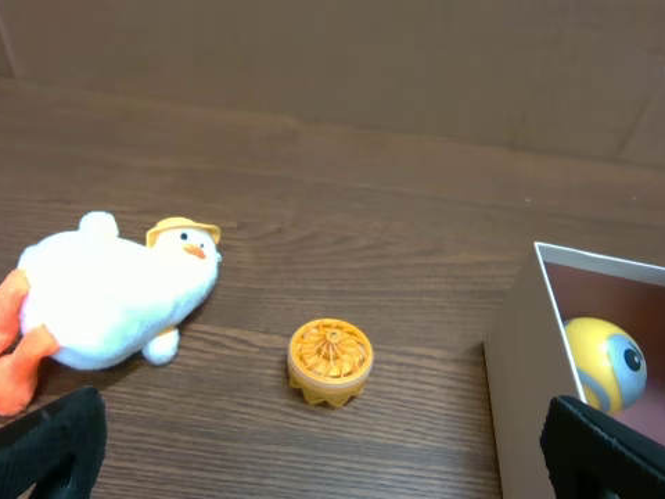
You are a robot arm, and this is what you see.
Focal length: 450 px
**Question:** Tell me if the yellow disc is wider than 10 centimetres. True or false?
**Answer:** false

